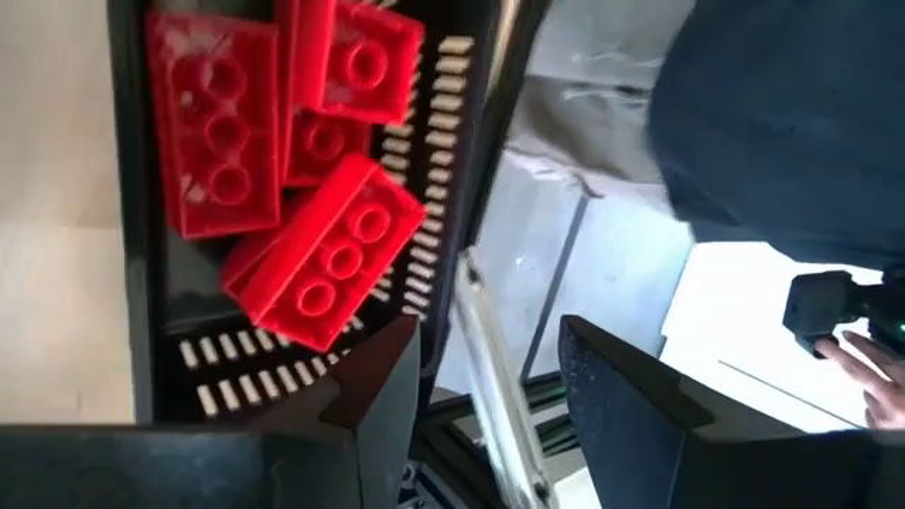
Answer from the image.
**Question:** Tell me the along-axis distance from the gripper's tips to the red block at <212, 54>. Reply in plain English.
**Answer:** Approx. 27 mm.

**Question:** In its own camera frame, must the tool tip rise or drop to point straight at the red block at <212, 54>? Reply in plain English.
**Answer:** Looks like up.

